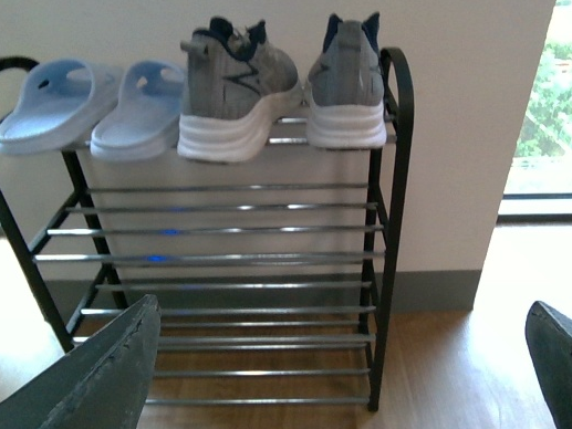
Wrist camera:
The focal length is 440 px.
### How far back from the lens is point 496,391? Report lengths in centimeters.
Estimated at 75.9 centimeters.

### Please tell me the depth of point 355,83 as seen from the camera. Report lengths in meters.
Around 0.411 meters.

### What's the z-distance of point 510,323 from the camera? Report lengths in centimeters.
I'd estimate 88.5 centimeters.

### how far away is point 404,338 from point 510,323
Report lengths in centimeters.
Roughly 23.1 centimeters in a straight line.

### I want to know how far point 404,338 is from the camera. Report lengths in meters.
Estimated at 0.865 meters.

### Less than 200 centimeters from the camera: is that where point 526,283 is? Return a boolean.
true

